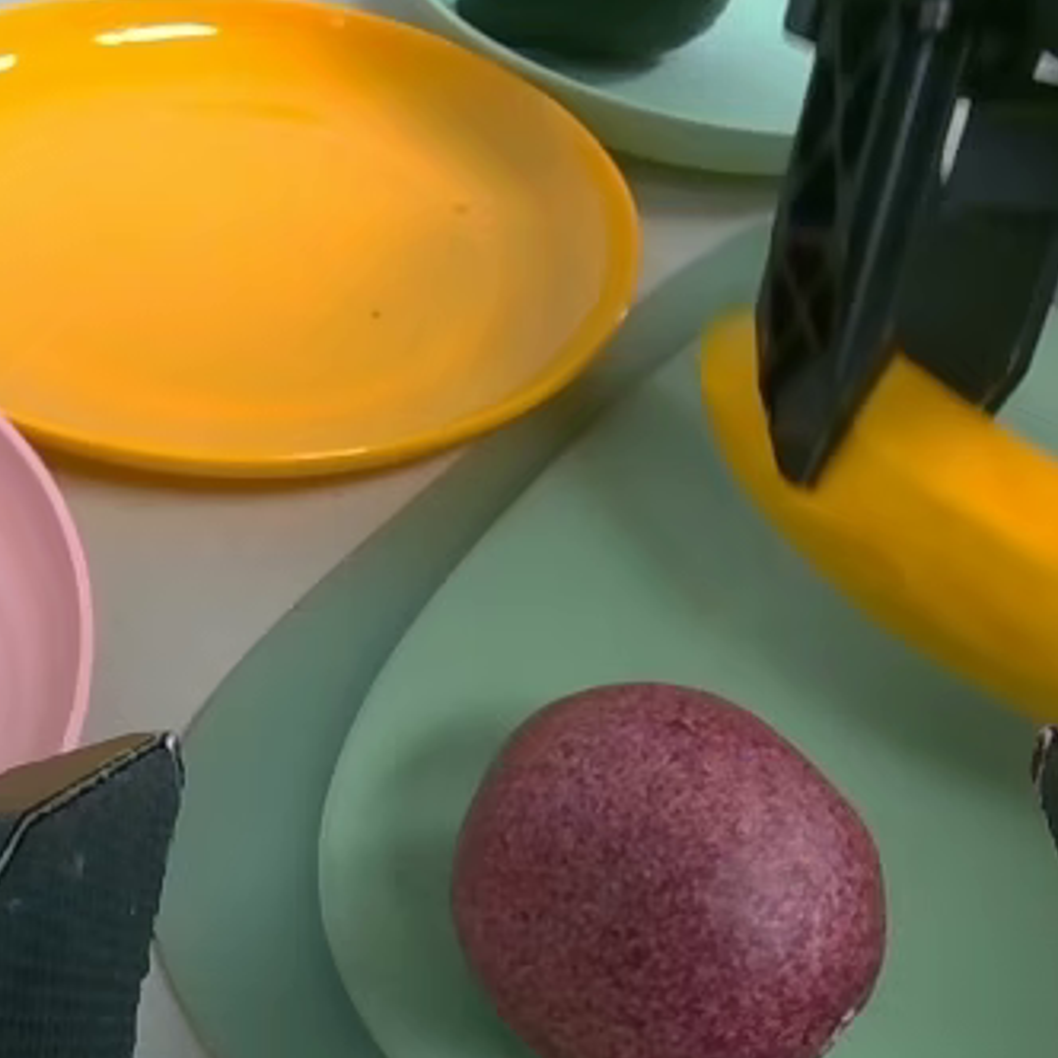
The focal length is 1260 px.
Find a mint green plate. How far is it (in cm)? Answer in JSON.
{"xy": [635, 109], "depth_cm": 34.3}
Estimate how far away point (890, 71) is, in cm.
17.5
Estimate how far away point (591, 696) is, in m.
0.174
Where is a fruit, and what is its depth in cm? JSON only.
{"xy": [670, 906], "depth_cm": 15.2}
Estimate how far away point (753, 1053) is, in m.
0.153
